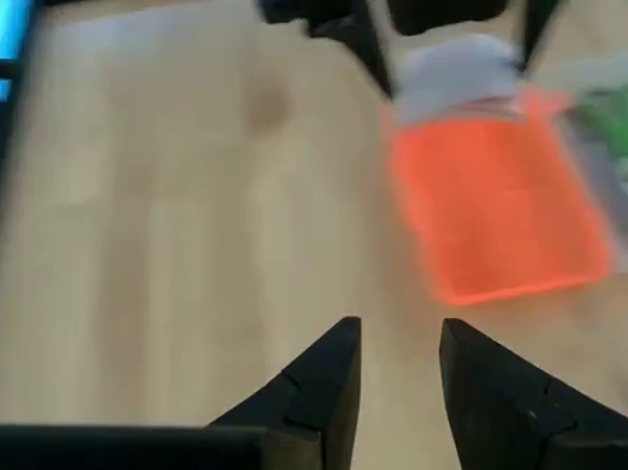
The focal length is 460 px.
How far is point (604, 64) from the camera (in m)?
0.48
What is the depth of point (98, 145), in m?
0.48
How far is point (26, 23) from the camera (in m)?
0.57
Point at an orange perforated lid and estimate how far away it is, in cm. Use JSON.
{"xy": [506, 222], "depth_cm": 39.2}
